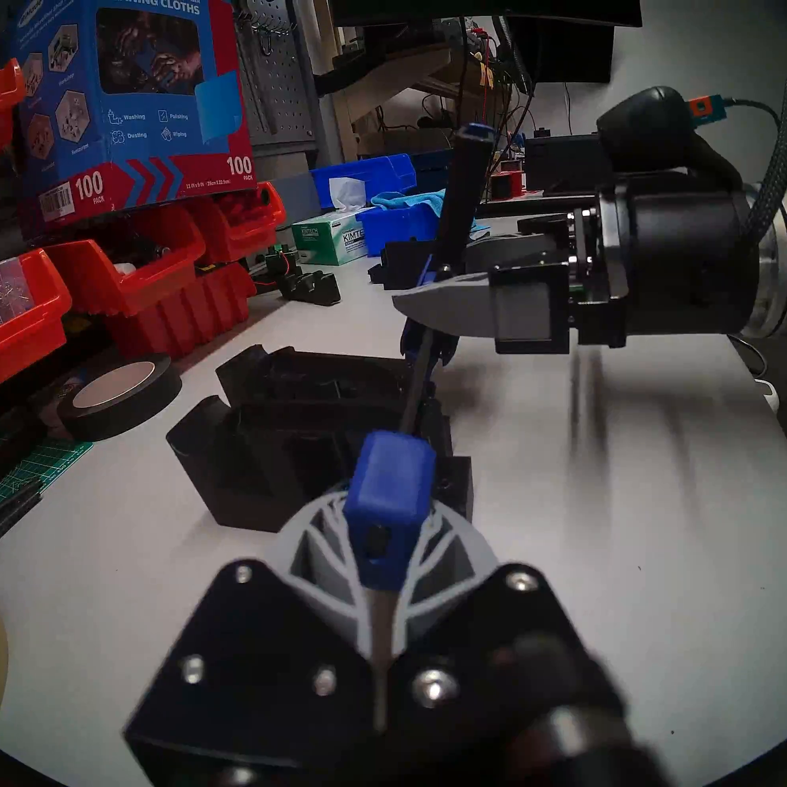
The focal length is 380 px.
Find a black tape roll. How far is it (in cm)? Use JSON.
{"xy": [122, 397], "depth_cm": 29.5}
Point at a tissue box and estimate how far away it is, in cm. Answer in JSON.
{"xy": [330, 238], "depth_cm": 63.8}
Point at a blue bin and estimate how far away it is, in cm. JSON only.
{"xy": [415, 222], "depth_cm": 60.4}
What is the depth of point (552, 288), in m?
0.16
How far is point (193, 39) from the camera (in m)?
0.27
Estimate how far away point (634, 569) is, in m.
0.14
